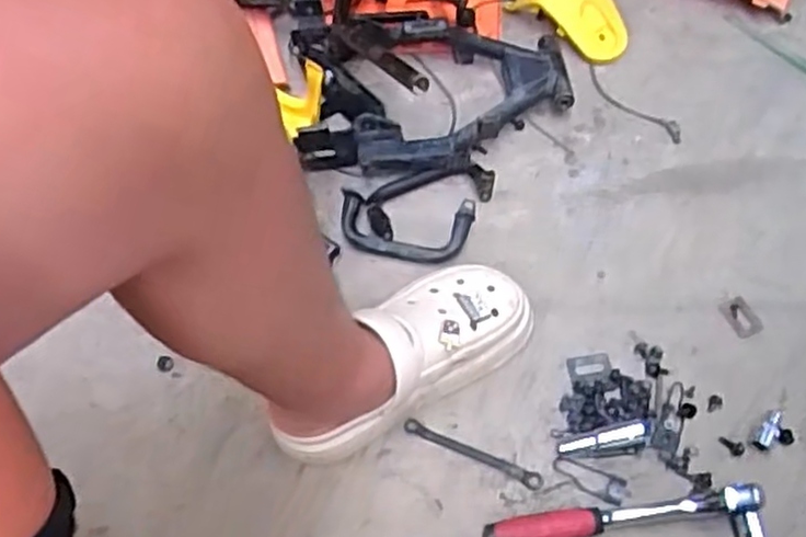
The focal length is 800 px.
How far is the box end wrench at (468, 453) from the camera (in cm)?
75.7
